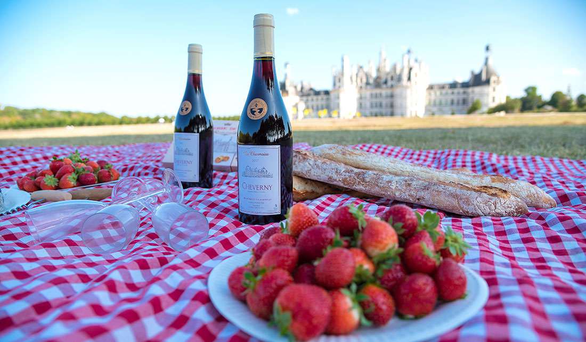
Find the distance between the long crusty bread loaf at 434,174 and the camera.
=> Approx. 103.2 centimetres
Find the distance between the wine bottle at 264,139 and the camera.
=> Approx. 86.6 centimetres
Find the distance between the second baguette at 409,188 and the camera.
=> Approx. 96.4 centimetres
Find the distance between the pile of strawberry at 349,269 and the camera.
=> Approx. 52.8 centimetres
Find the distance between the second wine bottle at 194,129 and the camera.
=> Approx. 110.2 centimetres
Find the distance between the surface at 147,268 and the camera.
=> Approx. 69.1 centimetres
